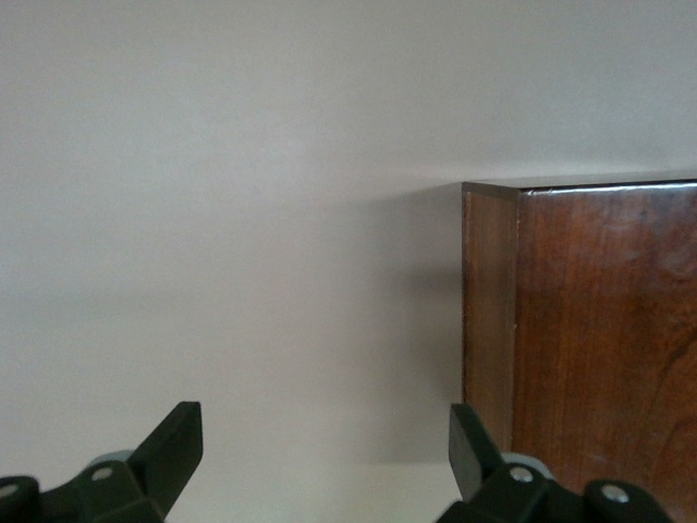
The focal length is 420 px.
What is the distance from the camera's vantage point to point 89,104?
0.537 meters

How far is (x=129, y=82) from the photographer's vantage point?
530mm

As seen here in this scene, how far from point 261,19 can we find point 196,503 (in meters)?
0.705

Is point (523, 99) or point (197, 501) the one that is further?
point (197, 501)

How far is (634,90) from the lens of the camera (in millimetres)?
502

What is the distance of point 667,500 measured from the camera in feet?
1.256

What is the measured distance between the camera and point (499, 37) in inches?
19.58

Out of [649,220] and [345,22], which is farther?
[345,22]

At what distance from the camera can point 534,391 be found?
1.198 ft

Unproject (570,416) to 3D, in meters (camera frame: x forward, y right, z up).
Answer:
(0.368, 0.192, -0.132)

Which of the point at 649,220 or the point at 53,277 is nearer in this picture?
the point at 649,220

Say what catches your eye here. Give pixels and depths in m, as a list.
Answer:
- box (599, 327): 0.350 m

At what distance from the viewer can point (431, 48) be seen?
19.84 inches

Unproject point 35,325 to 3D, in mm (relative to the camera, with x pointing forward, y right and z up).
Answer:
(608, -460, -86)

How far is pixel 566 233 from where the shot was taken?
335 millimetres

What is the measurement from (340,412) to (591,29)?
1.925 ft

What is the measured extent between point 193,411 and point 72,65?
57.2 centimetres

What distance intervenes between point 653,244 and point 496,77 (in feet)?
0.922
